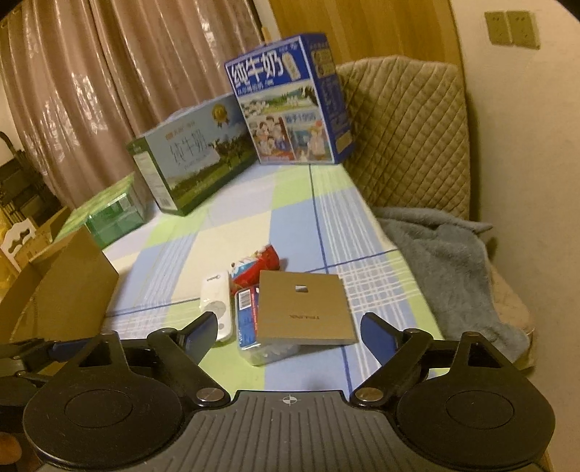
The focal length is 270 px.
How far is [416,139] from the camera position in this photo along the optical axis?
1.978 ft

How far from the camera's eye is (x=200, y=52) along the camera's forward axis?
3.574ft

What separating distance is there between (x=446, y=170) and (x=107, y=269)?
33.20 inches

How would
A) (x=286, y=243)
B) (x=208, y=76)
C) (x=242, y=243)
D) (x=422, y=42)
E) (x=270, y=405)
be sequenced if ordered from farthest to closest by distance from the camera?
(x=208, y=76)
(x=422, y=42)
(x=242, y=243)
(x=286, y=243)
(x=270, y=405)

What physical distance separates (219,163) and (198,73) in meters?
0.987

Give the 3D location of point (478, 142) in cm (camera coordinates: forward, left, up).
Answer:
(62.2, -56.5, 32.7)

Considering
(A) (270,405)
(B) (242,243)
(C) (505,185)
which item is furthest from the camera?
(C) (505,185)

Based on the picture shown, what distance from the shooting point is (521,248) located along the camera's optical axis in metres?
0.552

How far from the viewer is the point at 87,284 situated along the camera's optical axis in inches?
13.85

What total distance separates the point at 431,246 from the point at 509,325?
0.267 metres

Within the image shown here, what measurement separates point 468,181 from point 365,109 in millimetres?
375

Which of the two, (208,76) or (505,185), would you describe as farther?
(208,76)

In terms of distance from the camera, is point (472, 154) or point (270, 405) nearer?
point (270, 405)

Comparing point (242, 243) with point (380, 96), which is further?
point (380, 96)

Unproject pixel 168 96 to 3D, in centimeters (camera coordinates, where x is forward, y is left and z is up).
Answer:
(124.3, 69.4, 87.7)

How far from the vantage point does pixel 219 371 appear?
0.250 metres

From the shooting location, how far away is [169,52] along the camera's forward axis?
3.519 feet

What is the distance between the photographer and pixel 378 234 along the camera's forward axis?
0.341 m

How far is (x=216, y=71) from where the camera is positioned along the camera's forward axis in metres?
1.153

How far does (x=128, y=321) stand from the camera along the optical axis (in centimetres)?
35.0

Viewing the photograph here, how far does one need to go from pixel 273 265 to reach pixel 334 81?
0.408 meters

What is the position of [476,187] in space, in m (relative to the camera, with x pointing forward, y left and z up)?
(0.713, -0.605, 0.206)

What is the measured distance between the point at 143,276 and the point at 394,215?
0.604m
